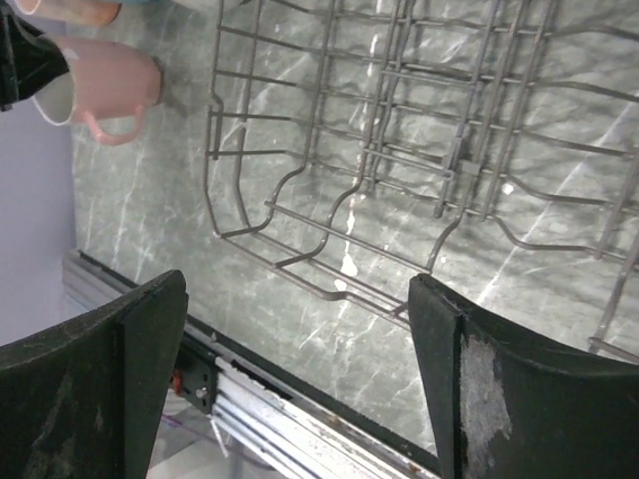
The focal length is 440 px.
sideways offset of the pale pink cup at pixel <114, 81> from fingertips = 20.1 cm left
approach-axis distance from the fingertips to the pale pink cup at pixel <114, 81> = 31.6 cm
